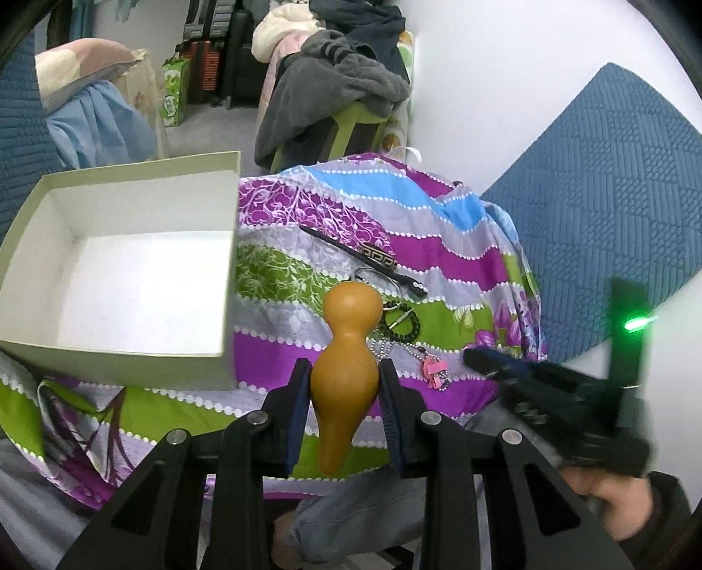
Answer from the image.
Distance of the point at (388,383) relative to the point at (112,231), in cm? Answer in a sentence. Going straight from the point at (112,231) to the point at (388,383) covers 33.4 centimeters.
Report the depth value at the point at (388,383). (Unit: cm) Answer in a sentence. The camera is separated from the point at (388,383) by 9.9 centimeters.
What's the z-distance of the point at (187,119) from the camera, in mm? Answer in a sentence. The point at (187,119) has a depth from the camera of 1064 millimeters.
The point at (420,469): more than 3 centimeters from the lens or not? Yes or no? yes
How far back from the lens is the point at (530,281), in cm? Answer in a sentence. The point at (530,281) is at a depth of 36.3 centimeters.
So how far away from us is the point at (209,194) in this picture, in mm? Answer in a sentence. The point at (209,194) appears at a camera distance of 227 millimeters.
